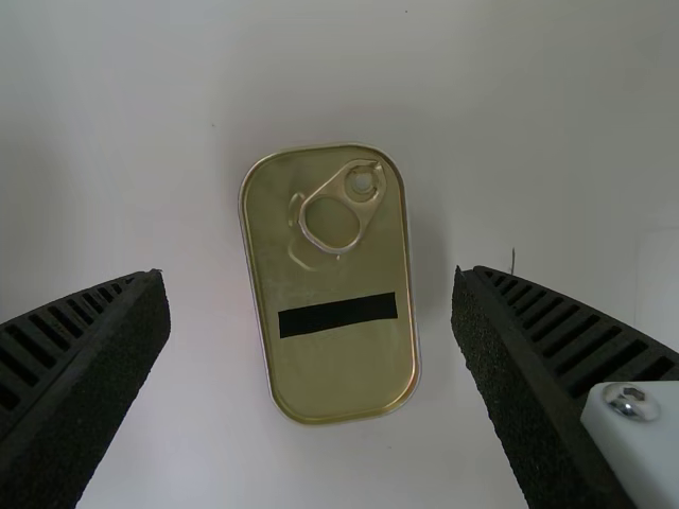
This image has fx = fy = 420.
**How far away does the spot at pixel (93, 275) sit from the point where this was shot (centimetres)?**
approximately 18.0 centimetres

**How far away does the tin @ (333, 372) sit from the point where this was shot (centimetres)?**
approximately 15.4 centimetres

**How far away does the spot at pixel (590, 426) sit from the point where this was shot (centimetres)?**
approximately 6.1 centimetres

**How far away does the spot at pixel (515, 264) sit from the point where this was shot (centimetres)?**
approximately 20.5 centimetres

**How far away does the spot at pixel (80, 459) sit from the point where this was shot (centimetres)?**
approximately 7.3 centimetres

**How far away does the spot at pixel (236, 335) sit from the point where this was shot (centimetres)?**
approximately 19.5 centimetres

